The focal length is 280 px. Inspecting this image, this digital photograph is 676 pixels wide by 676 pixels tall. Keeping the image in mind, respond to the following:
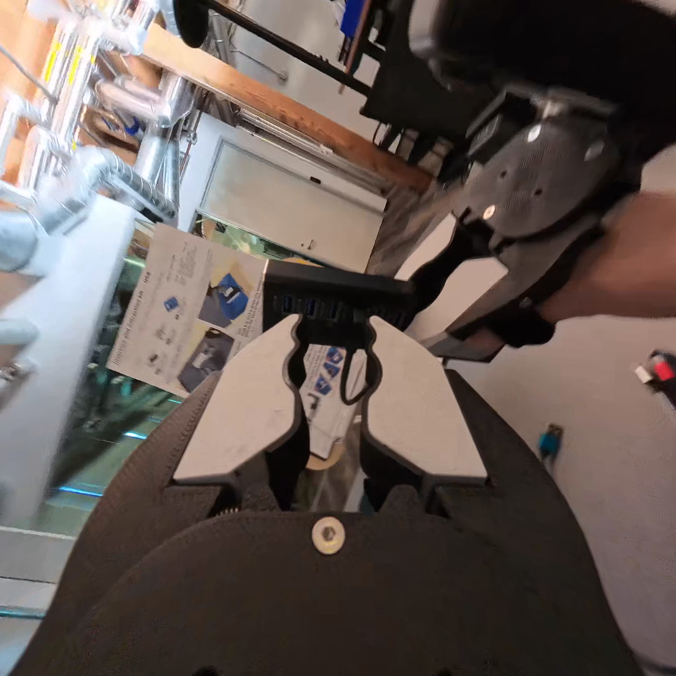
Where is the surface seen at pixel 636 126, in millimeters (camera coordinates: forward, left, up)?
(106, -111, 79)

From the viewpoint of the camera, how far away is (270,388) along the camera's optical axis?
0.086 metres

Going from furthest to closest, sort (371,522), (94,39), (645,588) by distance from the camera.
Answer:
(94,39)
(645,588)
(371,522)

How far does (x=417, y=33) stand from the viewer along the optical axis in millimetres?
96

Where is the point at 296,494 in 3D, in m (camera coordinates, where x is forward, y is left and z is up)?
(3.761, 0.544, -2.075)

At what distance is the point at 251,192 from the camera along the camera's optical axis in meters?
3.814

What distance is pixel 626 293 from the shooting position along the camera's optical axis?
12.6 centimetres

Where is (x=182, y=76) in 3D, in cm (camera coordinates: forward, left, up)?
(246.3, 134.7, 226.8)

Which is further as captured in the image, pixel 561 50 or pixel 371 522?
pixel 561 50

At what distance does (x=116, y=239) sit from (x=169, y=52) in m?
1.581

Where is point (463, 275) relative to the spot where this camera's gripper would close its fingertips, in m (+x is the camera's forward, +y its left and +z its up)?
(0.007, -0.067, 0.024)

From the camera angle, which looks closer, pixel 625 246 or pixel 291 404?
pixel 291 404

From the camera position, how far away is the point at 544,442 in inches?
11.31

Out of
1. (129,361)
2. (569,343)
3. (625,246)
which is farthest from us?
(129,361)

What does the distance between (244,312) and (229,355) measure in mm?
82

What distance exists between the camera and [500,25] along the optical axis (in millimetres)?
85

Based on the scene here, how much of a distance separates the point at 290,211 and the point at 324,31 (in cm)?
291.9

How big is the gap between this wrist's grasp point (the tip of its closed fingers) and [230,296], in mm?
415

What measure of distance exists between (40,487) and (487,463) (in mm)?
3735

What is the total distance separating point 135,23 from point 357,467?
369.3 cm

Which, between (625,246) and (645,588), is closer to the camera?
(625,246)

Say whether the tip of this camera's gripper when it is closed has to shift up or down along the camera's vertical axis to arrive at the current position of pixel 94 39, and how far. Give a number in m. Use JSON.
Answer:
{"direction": "up", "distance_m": 2.109}

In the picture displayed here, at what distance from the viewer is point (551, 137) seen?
13.1 cm

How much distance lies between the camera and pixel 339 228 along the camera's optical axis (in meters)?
4.111

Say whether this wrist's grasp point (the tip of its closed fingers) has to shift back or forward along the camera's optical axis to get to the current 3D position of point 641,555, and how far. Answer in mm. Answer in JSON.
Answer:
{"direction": "forward", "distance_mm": 65}

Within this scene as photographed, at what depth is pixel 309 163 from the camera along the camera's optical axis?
388.8 cm

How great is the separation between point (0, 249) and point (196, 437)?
2885 mm
